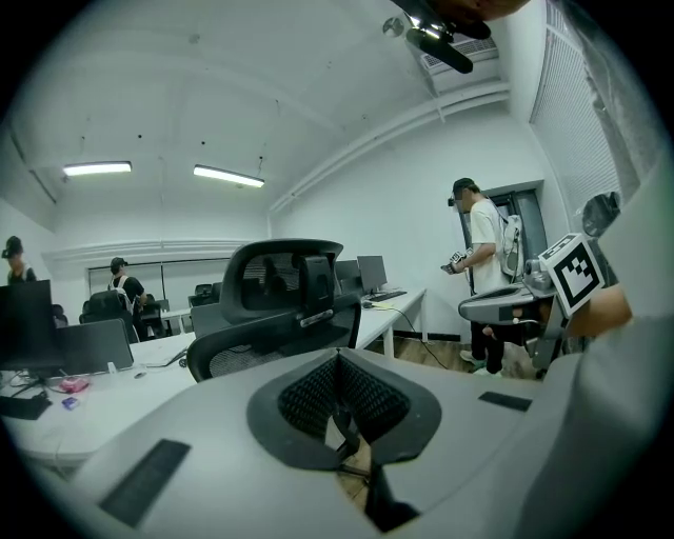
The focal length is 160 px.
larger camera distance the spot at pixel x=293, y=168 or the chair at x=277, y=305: The spot at pixel x=293, y=168.
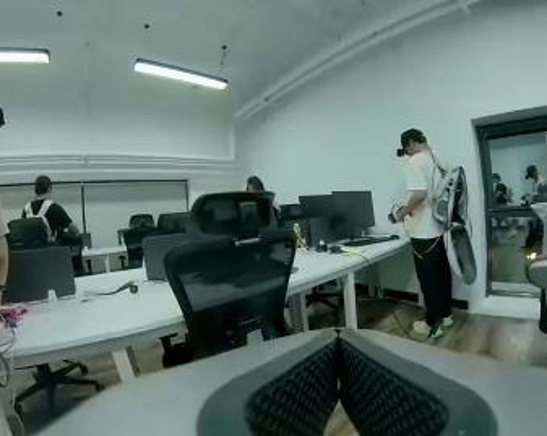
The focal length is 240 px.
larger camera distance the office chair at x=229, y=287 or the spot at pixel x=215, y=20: The spot at pixel x=215, y=20.
